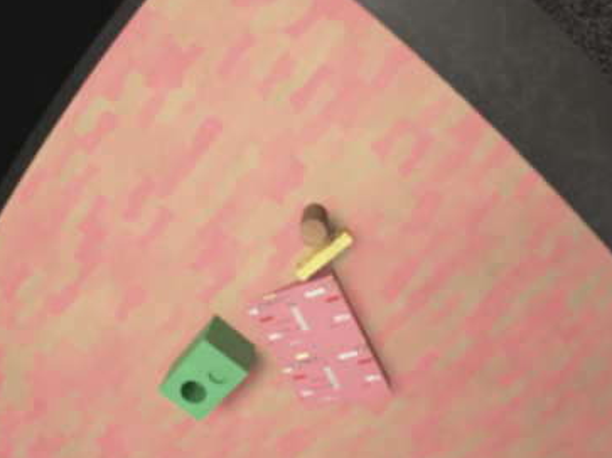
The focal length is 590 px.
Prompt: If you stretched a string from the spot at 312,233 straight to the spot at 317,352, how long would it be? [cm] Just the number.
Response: 14.4

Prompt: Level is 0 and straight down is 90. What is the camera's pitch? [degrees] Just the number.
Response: 74

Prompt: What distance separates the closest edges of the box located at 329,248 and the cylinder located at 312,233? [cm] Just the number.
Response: 1.3

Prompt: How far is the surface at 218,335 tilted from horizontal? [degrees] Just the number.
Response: 90

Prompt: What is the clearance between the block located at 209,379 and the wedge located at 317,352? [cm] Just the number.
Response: 1.1

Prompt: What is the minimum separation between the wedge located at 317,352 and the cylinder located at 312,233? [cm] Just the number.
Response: 3.9

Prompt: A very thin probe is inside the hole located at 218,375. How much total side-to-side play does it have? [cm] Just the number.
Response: 1.8

